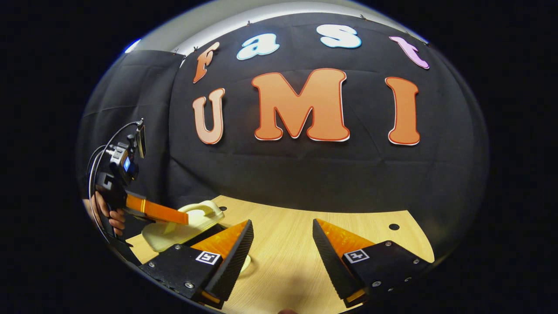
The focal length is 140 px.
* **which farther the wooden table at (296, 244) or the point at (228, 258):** wooden table at (296, 244)
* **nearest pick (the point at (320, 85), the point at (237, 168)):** point at (320, 85)
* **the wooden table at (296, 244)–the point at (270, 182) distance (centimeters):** 32
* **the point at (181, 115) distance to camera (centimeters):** 71
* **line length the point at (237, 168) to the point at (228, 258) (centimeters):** 61
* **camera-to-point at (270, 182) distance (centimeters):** 62
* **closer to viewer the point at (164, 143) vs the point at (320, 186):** point at (320, 186)
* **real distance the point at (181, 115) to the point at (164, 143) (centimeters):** 27
